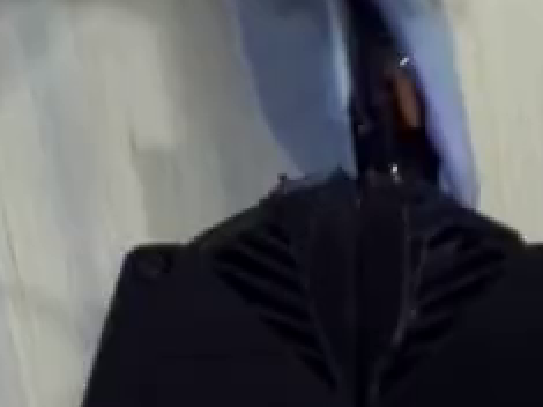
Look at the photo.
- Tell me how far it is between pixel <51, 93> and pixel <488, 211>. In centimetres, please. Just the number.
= 22.0
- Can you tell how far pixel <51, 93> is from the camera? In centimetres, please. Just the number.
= 38.7
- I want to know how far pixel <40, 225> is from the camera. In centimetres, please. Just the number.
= 40.6
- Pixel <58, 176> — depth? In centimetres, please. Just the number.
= 40.0
